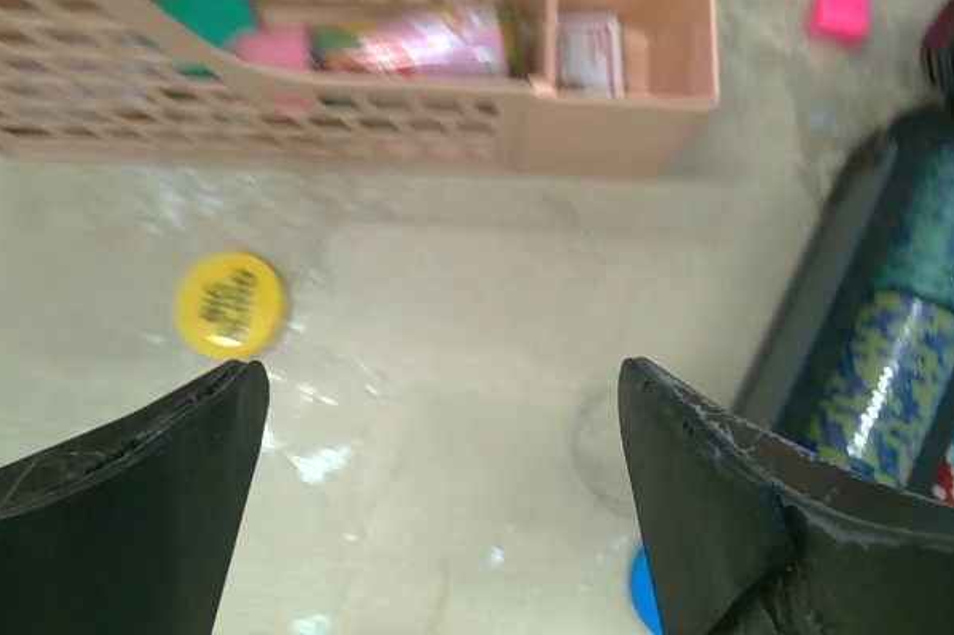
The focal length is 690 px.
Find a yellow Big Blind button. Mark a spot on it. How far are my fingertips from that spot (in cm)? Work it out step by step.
Where the fingertips would meet: at (440, 374), depth ≈ 14.8 cm
Yellow Big Blind button: at (233, 292), depth ≈ 31.5 cm
Forward = object depth − fingertip depth = 31.5 − 14.8 = 16.7 cm
Right of the fingertips ≈ -10.4 cm
Down from the fingertips ≈ -0.9 cm
Distance = √(forward² + right² + down²) = √(16.7² + (-10.4)² + (-0.9)²) = 19.7 cm
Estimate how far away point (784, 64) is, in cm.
35.3
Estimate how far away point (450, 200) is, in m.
0.333
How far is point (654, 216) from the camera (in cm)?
33.4
